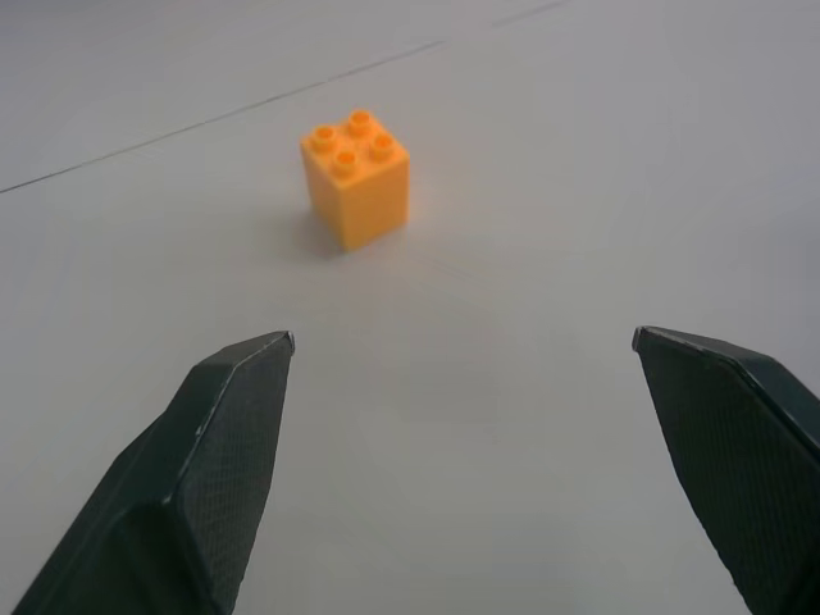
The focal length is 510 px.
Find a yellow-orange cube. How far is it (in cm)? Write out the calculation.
Location: (355, 177)
Endpoints: (338, 125), (382, 234)
Span in the image = √((382 - 338)² + (234 - 125)²) = 118 px
Actual span ≈ 4.6 cm
Depth = focal length · actual span / span in the image = 510 · 4.6 / 118 = 19.9 cm
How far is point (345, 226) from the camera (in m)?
0.197
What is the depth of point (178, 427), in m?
0.062
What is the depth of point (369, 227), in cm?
20.5
